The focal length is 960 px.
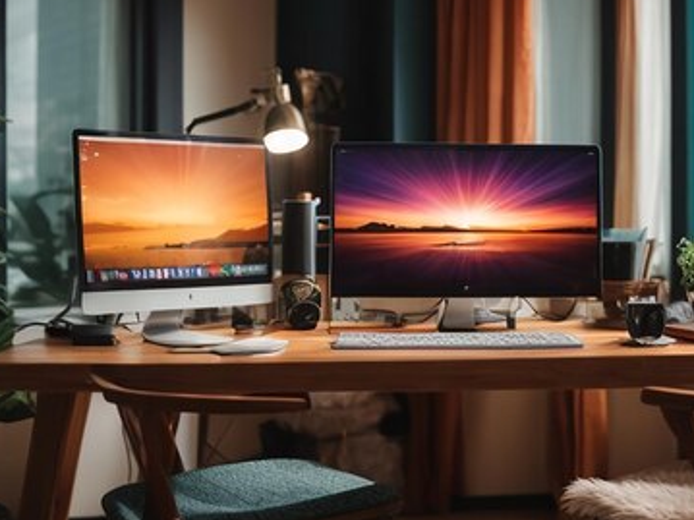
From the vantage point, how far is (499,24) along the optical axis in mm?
3001

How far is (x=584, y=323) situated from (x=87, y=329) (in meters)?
1.21

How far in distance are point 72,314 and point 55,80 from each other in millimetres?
766

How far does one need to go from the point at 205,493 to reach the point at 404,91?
1681mm

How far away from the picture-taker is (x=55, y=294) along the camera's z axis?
3.17m

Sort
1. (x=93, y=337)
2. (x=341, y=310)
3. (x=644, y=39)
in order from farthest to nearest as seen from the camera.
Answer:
(x=644, y=39), (x=341, y=310), (x=93, y=337)

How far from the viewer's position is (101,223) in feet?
6.72

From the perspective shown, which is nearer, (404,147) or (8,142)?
(404,147)

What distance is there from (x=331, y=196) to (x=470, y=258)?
0.36m

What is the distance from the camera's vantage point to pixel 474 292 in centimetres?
227

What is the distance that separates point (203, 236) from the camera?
2199mm

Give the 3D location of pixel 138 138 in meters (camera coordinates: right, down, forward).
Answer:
(-0.46, -0.27, 2.10)

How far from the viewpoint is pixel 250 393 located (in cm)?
183

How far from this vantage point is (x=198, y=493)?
1.78 metres

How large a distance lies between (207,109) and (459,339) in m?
1.56

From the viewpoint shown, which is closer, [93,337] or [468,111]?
[93,337]

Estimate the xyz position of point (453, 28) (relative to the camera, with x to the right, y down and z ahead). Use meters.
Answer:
(0.34, -0.74, 3.04)

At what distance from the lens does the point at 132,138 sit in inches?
82.4

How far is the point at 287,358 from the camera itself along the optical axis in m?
1.82

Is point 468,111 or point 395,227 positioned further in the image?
point 468,111

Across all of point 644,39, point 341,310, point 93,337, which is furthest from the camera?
point 644,39

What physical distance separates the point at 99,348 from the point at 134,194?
13.8 inches

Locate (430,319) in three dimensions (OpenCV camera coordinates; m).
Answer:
(0.22, 0.16, 2.56)
